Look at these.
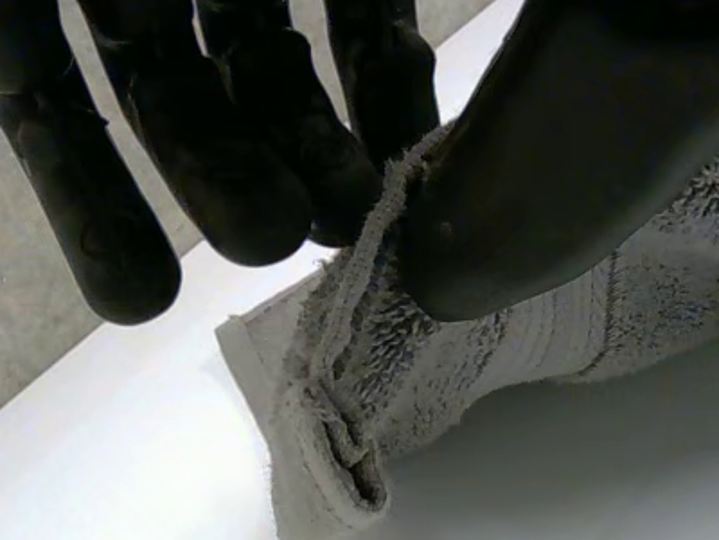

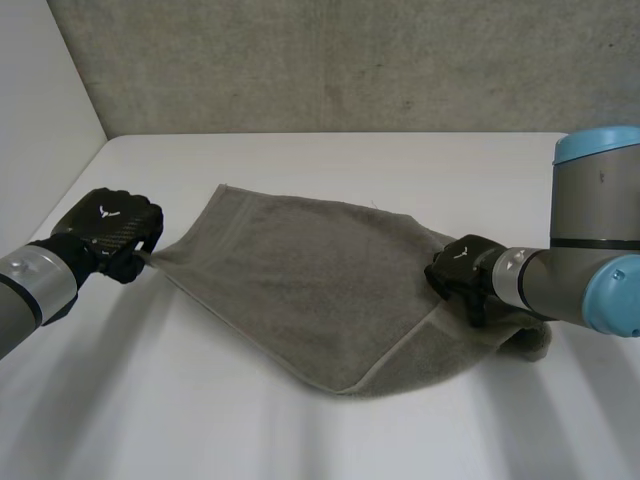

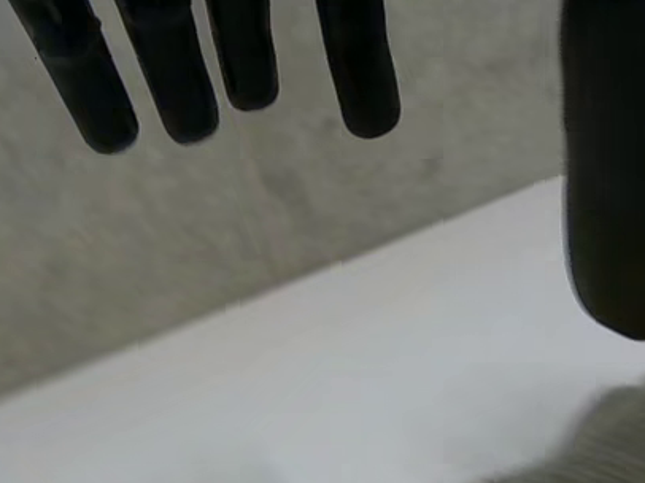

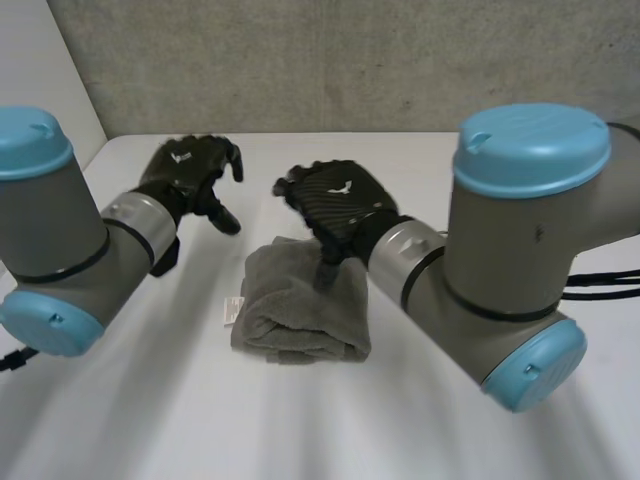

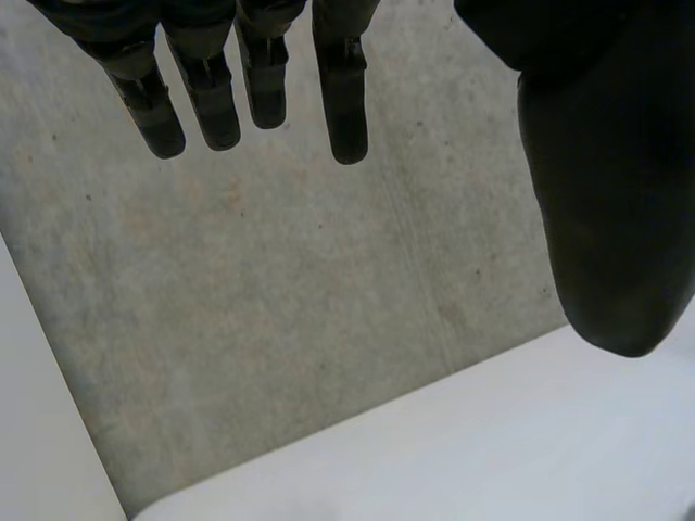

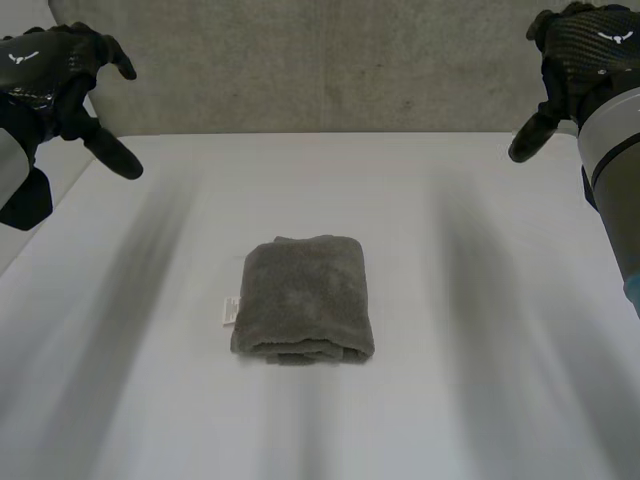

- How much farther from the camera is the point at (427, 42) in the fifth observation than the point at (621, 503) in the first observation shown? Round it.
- 49 centimeters
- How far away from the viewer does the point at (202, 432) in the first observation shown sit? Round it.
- 39 centimeters
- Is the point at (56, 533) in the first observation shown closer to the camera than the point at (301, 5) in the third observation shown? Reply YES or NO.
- YES
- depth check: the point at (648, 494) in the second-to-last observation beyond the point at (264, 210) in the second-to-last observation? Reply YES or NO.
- NO
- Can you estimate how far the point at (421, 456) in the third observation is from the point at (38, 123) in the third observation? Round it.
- 45 centimeters
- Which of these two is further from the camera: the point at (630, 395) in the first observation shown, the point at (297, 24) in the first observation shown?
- the point at (297, 24) in the first observation shown
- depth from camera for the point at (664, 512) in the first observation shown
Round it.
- 21 centimeters
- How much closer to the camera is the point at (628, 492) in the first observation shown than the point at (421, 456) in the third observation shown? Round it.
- 12 centimeters
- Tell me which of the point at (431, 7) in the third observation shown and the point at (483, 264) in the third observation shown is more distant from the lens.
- the point at (431, 7) in the third observation shown
